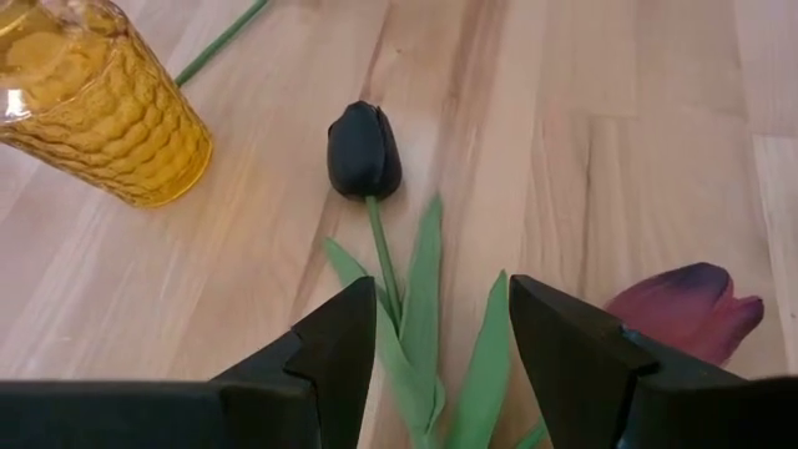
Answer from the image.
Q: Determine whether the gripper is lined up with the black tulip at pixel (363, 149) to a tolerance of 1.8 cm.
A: No
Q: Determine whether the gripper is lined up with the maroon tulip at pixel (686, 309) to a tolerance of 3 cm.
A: No
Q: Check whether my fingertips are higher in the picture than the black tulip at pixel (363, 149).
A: No.
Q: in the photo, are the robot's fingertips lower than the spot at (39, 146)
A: Yes.
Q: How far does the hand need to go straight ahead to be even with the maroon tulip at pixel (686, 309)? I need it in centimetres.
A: The forward offset of the maroon tulip at pixel (686, 309) from the gripper's fingertips along the gripper's axis is 1 cm.
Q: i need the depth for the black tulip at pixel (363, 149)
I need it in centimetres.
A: In camera coordinates, the black tulip at pixel (363, 149) has a depth of 18 cm.
